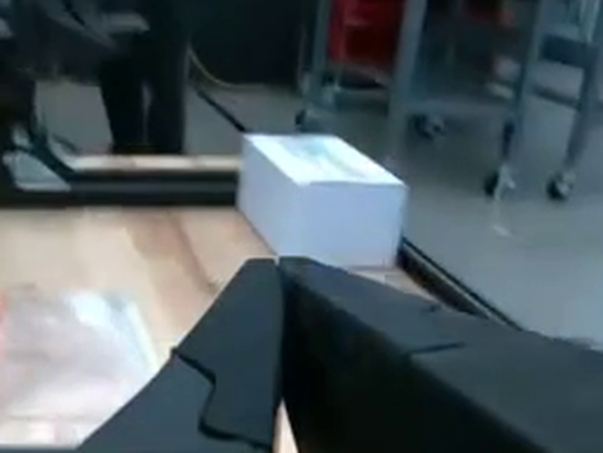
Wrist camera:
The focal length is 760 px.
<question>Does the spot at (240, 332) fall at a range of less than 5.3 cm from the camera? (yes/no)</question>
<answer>no</answer>
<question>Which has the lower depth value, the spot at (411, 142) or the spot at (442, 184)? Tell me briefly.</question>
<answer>The spot at (442, 184), I think.</answer>
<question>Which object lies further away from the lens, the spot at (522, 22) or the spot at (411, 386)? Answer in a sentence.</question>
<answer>I think the spot at (522, 22).</answer>
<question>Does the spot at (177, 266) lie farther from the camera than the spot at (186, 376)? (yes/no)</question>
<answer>yes</answer>
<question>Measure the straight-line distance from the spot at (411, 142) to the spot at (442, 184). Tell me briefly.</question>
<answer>Roughly 64.4 cm in a straight line.</answer>
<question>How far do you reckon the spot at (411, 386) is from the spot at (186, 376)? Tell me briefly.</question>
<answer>Around 2.0 cm.</answer>
